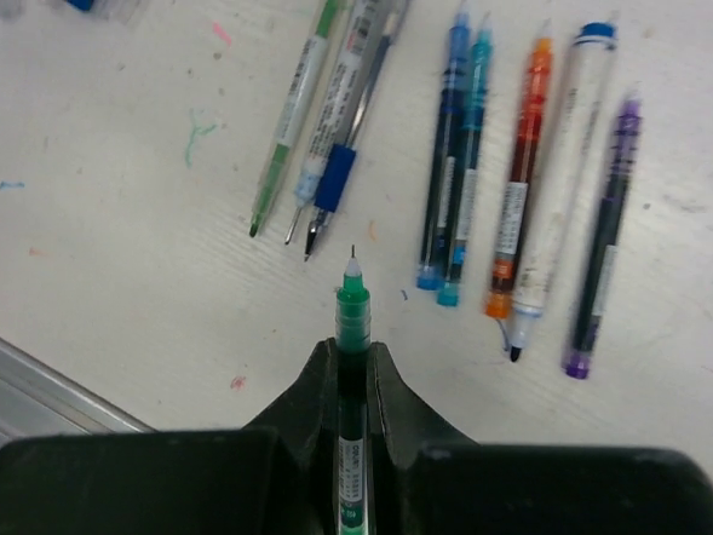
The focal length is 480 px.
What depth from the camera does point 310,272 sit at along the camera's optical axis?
22.4 centimetres

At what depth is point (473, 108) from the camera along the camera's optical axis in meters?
0.196

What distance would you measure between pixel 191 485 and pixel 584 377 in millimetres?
202

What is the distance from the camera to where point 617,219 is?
7.50 inches

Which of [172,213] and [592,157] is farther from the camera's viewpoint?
[172,213]

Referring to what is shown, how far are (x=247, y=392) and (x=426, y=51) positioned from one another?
179mm

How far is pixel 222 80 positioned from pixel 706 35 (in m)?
0.202

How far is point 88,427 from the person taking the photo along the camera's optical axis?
0.254 metres

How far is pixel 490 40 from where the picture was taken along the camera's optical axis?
7.74 inches

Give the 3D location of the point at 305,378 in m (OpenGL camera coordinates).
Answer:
(-0.012, -0.027, -0.114)

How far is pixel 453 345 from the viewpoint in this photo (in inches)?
8.48

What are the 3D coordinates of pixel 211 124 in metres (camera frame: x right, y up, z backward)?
(-0.069, 0.068, -0.225)

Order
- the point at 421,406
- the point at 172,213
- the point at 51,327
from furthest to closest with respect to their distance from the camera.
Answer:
1. the point at 51,327
2. the point at 172,213
3. the point at 421,406

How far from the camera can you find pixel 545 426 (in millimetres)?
212

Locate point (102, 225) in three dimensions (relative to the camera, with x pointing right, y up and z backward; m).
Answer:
(-0.130, 0.021, -0.242)

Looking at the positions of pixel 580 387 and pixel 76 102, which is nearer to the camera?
pixel 580 387

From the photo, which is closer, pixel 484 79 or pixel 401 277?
pixel 484 79

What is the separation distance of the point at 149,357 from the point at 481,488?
0.803 ft

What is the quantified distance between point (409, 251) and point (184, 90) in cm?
13.1

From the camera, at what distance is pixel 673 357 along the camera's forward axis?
199mm

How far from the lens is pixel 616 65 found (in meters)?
0.192

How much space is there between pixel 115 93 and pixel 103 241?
0.073m

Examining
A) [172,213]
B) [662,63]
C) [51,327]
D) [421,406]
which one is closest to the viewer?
[421,406]
